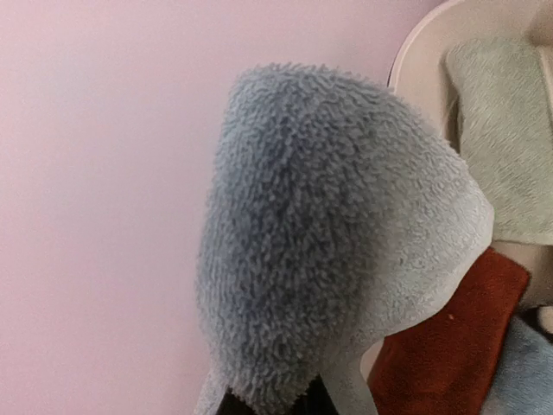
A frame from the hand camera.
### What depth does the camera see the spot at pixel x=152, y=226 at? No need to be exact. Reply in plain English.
Close to 18 cm.

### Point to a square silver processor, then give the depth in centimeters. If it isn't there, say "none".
none

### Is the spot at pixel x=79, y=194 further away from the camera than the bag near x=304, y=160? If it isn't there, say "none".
none

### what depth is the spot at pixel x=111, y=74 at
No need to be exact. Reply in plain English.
It's 14 cm away.

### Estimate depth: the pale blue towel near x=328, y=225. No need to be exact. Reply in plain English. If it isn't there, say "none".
Its depth is about 7 cm.

